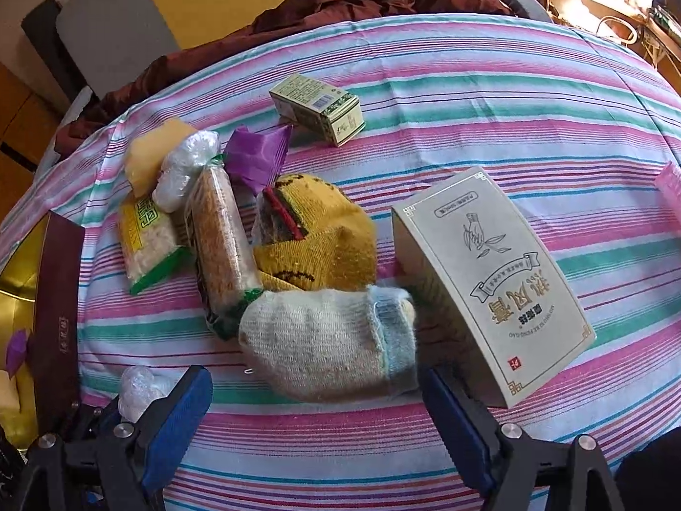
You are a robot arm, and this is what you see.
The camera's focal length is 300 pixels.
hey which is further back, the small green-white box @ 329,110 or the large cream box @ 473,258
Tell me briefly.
My answer is the small green-white box.
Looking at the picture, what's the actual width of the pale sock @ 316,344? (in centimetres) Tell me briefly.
My estimate is 4.7 cm.
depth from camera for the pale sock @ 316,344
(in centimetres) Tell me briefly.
Looks like 11.2 cm.
